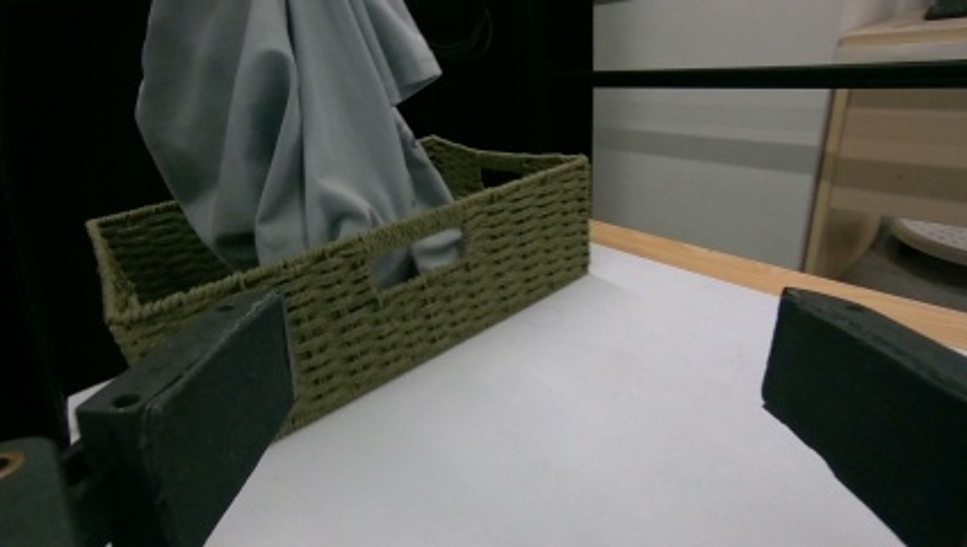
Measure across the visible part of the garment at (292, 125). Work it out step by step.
Actual span: about 17.8 cm
Endpoints: (144, 139), (401, 116)
Span in the image = sqrt((401 - 144)^2 + (139 - 116)^2) = 258 px
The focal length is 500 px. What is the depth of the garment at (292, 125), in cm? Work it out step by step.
Distance from the camera = focal length * actual span / span in the image = 500 * 17.8 / 258 = 34.5 cm
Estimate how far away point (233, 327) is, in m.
0.075
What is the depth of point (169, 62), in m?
0.323
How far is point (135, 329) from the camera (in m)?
0.266
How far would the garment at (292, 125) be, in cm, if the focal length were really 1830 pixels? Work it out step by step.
Distance from the camera = focal length * actual span / span in the image = 1830 * 17.8 / 258 = 126.3 cm
